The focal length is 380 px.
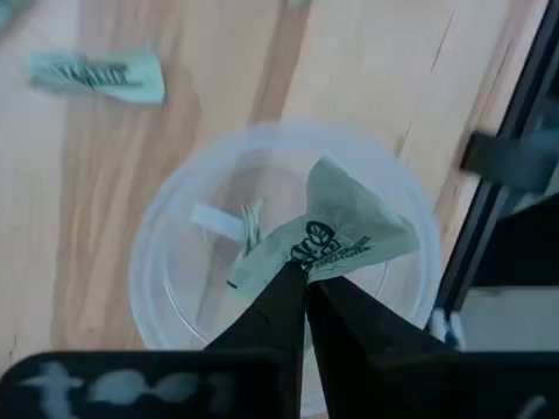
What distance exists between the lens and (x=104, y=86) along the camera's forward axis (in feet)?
0.595

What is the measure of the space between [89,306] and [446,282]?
0.703ft

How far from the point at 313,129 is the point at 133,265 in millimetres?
123

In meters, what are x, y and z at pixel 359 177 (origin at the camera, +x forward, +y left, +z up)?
(0.215, -0.045, 0.018)

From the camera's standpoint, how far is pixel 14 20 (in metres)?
0.170

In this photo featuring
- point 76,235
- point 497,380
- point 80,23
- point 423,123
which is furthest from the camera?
point 423,123

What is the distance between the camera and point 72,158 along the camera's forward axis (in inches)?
7.37

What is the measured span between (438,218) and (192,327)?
0.161 m

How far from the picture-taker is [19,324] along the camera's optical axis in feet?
0.657

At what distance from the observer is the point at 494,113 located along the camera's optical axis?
22.2 cm

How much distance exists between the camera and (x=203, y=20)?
18.4 cm

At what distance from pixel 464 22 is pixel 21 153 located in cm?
24.1

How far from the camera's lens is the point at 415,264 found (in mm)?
234

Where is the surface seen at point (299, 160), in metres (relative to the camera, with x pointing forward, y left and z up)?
(0.208, -0.011, 0.027)

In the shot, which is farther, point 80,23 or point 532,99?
point 532,99

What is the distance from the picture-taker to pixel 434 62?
0.209 m

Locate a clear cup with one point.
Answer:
[170,254]

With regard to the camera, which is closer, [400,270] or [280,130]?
[280,130]
